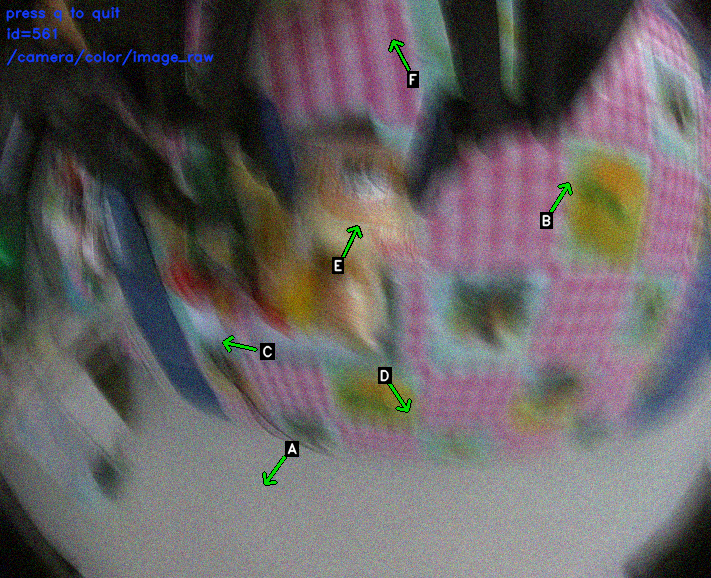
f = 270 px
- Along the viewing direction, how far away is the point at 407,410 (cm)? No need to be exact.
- 32 cm
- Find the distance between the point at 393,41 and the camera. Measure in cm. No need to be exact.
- 15 cm
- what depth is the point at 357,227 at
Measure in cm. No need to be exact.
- 11 cm
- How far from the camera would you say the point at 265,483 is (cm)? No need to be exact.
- 36 cm
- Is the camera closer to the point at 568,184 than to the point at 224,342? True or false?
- true
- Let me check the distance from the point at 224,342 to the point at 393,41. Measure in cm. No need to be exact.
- 38 cm
